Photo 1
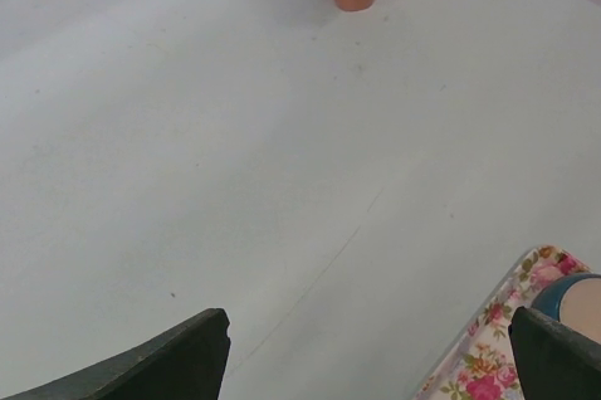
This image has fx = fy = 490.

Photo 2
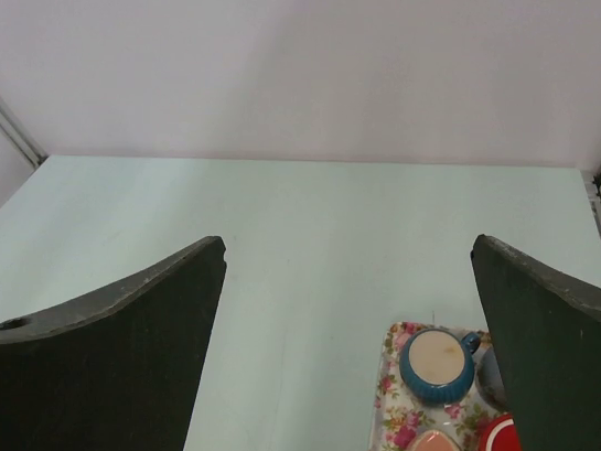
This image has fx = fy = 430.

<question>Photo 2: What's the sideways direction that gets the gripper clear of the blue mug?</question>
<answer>left</answer>
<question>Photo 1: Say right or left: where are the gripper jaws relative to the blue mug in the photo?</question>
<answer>left</answer>
